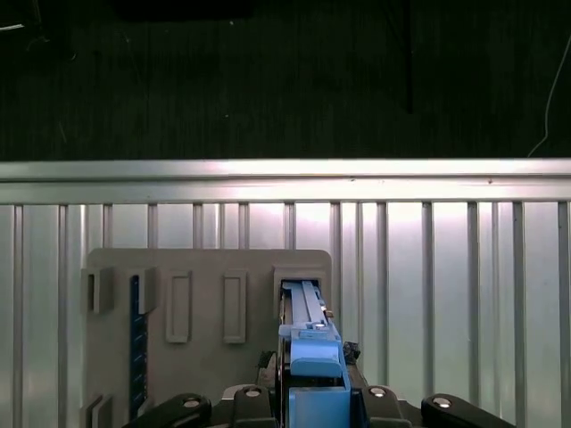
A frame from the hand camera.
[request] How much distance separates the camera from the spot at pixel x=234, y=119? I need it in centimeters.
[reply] Roughly 110.2 cm
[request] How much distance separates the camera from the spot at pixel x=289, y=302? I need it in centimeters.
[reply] Roughly 21.7 cm
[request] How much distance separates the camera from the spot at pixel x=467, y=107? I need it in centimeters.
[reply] Roughly 110.8 cm
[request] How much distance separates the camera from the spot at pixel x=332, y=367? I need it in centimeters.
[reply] Roughly 12.5 cm
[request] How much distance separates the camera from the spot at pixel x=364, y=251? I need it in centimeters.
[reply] Roughly 30.5 cm
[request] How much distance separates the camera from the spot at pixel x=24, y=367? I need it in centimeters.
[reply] Roughly 30.3 cm
